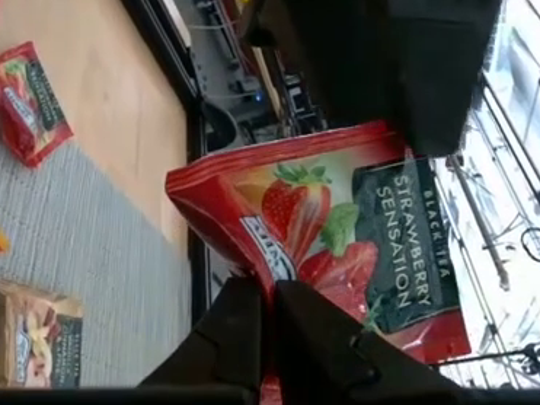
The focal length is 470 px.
[INFO] farther from camera (the red strawberry tea packet at (341, 242) vs the spot at (523, 175)): spot at (523, 175)
[INFO] estimated 3D distance, the red strawberry tea packet at (341, 242) to the spot at (523, 175) (inches): 182
[INFO] lens-to-spot at (515, 364) distance (inches): 156
